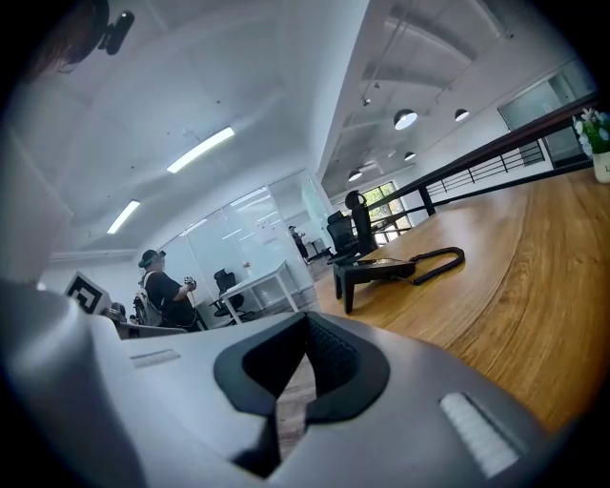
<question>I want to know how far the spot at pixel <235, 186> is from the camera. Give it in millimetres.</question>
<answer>Approximately 2806 millimetres.</answer>
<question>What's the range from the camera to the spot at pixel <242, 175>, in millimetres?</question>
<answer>2806 millimetres, roughly.</answer>
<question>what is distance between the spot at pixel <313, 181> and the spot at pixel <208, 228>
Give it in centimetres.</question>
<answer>Straight line: 250.8 centimetres.</answer>
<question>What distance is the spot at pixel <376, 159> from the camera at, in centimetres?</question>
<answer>It's 457.8 centimetres away.</answer>
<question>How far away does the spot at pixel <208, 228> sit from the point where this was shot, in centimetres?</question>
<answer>281.1 centimetres, roughly.</answer>
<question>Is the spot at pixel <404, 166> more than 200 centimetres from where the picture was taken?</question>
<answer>yes</answer>
